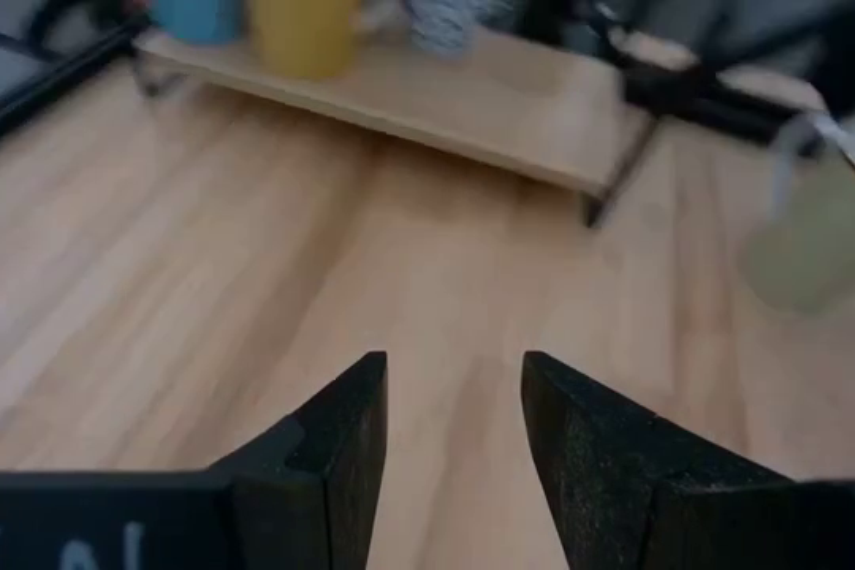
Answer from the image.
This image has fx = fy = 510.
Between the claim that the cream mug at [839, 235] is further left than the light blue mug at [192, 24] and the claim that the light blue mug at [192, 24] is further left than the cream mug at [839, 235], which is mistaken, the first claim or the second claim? The first claim.
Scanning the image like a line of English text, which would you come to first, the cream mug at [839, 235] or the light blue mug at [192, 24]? The light blue mug.
